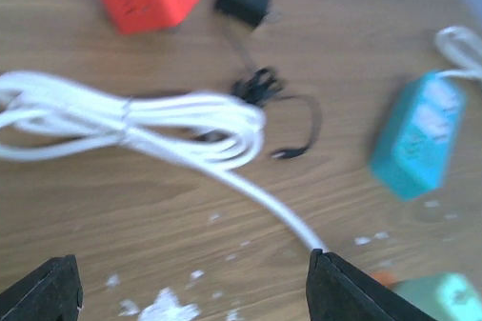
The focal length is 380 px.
Is the target, the teal power strip at (x=412, y=152), left or right of where the fingers are?

right

Along the approach direction, how far is the teal power strip at (x=412, y=152) past the fingertips? In centimetres, please. Roughly is fine. Spell it out.

twenty-two centimetres

